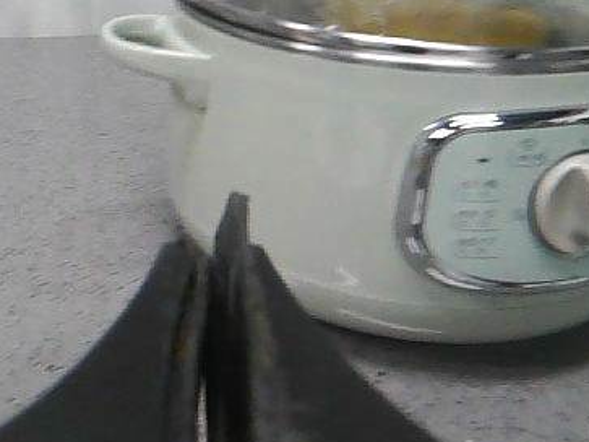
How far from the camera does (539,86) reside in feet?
0.96

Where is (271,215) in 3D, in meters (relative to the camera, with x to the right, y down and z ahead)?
(-0.009, -0.002, 0.333)

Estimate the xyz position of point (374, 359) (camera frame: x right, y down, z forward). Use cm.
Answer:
(3.3, 5.8, 35.3)

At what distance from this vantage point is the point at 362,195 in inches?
12.26

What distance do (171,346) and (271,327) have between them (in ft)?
0.04

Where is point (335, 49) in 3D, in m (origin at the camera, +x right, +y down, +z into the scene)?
(0.015, -0.063, 0.292)

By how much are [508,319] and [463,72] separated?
0.347 feet

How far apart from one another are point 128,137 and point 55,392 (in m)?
0.50

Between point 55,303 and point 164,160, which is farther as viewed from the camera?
point 164,160

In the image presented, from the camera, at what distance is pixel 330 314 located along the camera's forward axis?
0.34 m

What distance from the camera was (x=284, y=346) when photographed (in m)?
0.09

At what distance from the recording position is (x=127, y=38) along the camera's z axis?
14.80 inches

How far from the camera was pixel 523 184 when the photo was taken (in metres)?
0.30

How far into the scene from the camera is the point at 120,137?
553 mm

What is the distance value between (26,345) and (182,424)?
0.959ft

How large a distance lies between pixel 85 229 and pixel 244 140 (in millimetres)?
149

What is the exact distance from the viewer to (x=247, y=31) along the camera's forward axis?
1.018 ft

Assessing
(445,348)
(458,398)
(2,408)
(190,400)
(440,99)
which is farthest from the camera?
(445,348)

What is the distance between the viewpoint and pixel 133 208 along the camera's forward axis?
1.512ft

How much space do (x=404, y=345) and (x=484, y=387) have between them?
0.122ft

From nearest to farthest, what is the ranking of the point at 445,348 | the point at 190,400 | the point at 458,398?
1. the point at 190,400
2. the point at 458,398
3. the point at 445,348

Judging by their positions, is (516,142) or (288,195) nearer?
(516,142)

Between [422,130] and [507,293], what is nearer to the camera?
[422,130]
